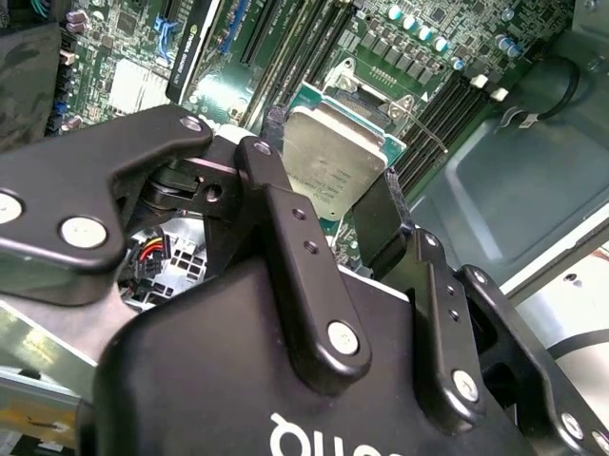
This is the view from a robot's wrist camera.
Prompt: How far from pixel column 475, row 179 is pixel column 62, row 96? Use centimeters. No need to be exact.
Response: approx. 33 cm

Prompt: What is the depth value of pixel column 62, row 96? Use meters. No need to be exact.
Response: approx. 0.30 m

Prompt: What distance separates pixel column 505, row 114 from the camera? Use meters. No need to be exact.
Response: approx. 0.28 m

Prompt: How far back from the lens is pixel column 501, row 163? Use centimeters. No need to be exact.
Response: approx. 27 cm

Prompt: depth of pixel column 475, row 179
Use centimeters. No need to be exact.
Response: approx. 29 cm

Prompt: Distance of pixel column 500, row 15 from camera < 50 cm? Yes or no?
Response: yes

